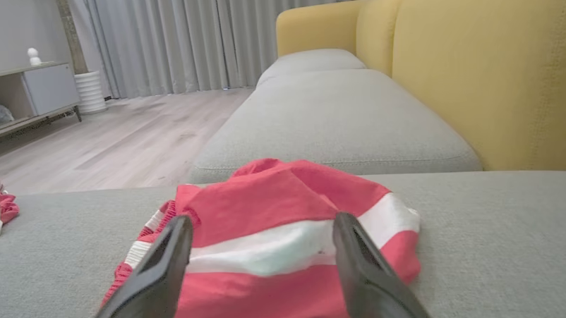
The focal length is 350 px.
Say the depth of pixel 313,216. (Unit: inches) 8.6 in
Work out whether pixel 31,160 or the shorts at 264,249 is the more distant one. pixel 31,160
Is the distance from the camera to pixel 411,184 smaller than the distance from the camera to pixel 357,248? no
